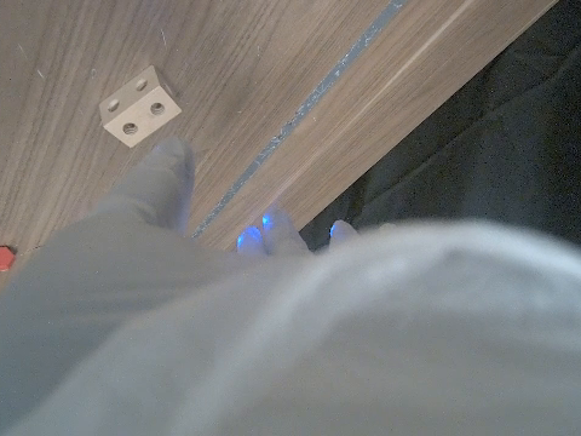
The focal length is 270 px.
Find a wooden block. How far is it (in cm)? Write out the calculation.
Pixel: (139, 108)
Endpoints: (109, 130), (164, 90)
Span in pixels = √((164 − 109)² + (130 − 90)²) = 68 px
Physical span ≈ 5.9 cm
Distance from the camera = focal length × physical span / span in pixels = 270 × 5.9 / 68 = 23.4 cm
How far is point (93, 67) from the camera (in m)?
0.22
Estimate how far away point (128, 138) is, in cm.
24.8
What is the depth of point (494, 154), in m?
0.46
